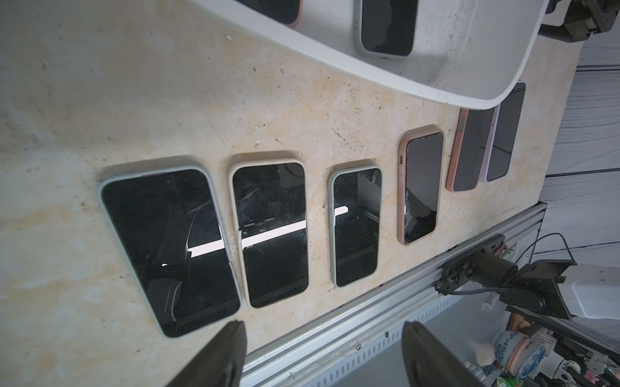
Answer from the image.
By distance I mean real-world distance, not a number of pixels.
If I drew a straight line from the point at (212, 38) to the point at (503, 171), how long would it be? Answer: 48.5 centimeters
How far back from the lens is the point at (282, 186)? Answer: 21.1 centimeters
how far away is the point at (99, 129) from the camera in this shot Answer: 14.8 centimeters
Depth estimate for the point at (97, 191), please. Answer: 15.7 centimeters
